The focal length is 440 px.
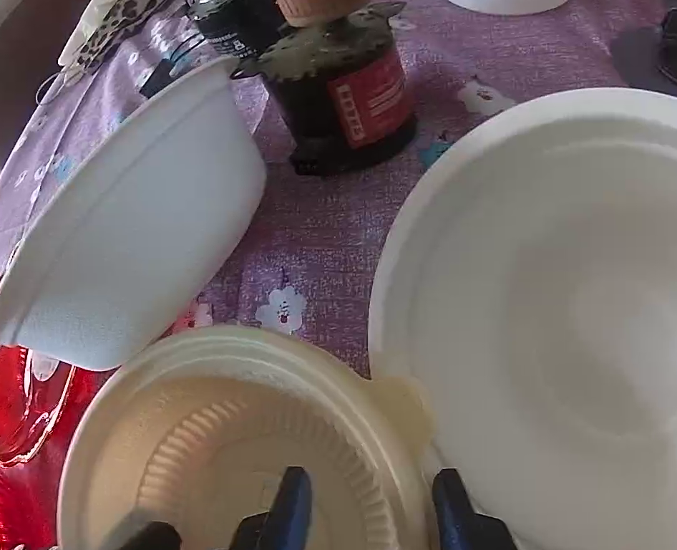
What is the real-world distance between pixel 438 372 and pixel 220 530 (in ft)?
0.357

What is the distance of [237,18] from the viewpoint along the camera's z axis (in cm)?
24.0

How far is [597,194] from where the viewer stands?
12.6 centimetres

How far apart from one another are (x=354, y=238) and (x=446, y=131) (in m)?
0.065

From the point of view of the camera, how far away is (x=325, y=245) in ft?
0.611

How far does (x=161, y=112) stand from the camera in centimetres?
11.1

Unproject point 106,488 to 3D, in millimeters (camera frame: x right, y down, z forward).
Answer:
(-95, 80, 143)

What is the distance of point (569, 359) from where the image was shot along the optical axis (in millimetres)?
127

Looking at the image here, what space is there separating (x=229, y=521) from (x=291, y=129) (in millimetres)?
164

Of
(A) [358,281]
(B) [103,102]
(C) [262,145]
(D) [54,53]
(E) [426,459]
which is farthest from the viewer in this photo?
(D) [54,53]

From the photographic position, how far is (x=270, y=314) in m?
0.183

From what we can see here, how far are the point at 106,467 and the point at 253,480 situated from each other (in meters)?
0.062

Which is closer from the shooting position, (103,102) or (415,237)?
(415,237)

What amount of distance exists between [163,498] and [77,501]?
3.7 cm

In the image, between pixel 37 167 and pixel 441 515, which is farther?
pixel 37 167

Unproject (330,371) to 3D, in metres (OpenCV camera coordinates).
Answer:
(-0.002, 0.026, 0.119)

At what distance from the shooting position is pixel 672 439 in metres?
0.106

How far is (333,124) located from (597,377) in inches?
5.32

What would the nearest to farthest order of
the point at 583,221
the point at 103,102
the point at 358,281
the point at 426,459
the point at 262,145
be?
the point at 426,459, the point at 583,221, the point at 358,281, the point at 262,145, the point at 103,102

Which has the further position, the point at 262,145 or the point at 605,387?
the point at 262,145

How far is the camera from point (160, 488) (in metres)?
0.152

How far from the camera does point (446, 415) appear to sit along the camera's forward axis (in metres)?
0.120

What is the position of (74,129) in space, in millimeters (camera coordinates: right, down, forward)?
(-255, -154, 357)
